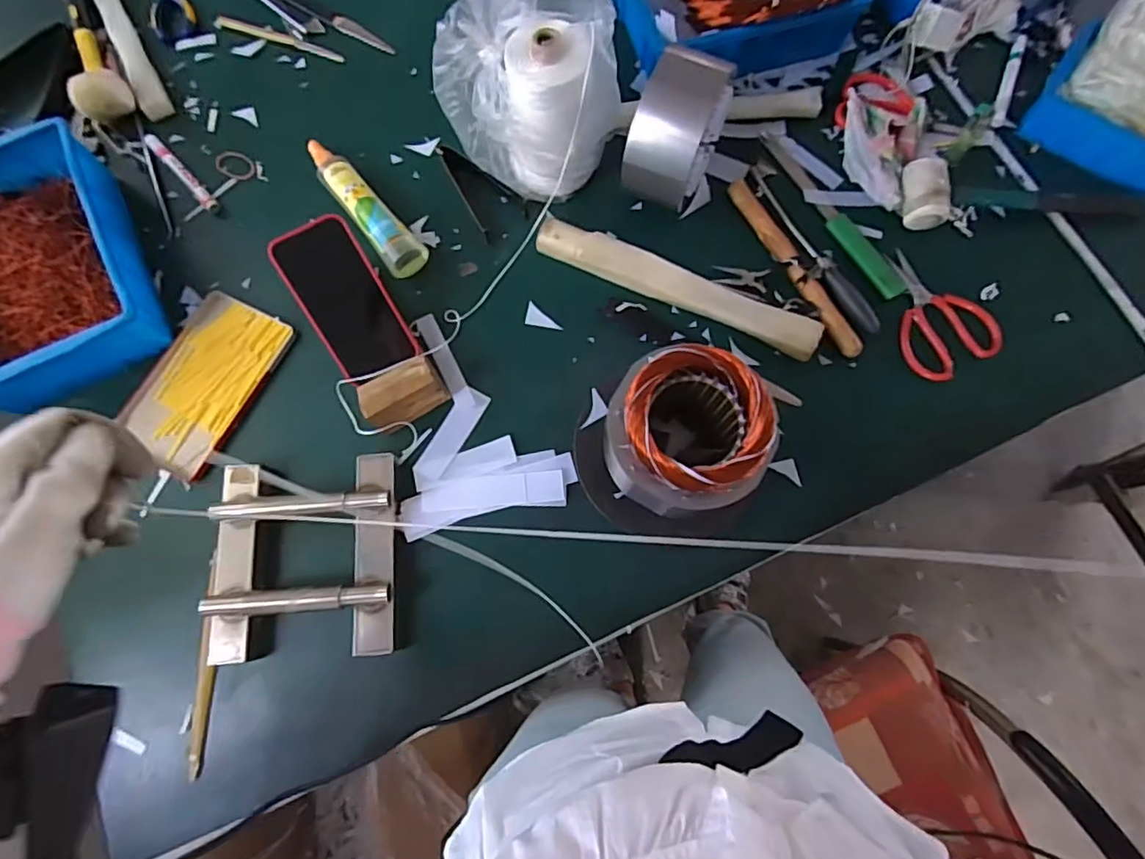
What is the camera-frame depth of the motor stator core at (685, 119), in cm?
61.8
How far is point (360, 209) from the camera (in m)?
0.68
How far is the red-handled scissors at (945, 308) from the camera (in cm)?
65.5
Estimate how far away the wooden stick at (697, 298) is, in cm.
66.2
